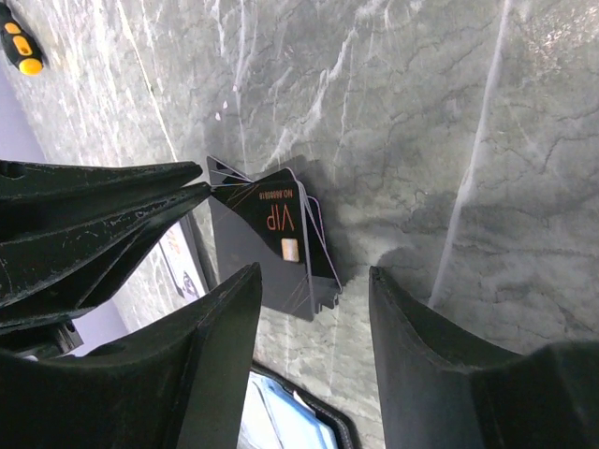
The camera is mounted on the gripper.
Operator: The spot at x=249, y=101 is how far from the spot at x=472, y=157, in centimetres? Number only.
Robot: 9.9
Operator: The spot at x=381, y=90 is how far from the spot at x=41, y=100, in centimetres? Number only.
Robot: 50.4
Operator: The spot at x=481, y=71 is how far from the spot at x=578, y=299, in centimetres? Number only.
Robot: 6.1
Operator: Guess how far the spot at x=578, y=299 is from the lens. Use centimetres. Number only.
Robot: 9.5
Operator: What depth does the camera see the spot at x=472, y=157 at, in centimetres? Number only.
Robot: 10.2
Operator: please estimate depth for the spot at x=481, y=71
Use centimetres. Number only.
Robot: 9.2
